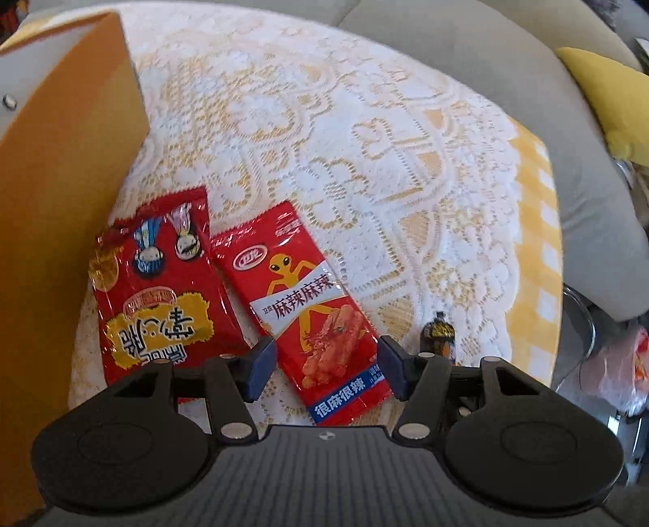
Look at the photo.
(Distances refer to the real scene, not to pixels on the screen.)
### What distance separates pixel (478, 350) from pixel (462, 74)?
I get 36 cm.

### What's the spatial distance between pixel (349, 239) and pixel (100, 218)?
That's roughly 17 cm.

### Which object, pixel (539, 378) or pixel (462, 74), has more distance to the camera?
Pixel (462, 74) sits farther back.

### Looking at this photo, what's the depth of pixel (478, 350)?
I'd estimate 20 cm.

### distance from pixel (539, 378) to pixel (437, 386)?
My estimate is 21 cm.

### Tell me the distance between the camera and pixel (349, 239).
About 20 cm.

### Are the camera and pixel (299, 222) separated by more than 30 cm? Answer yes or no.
No

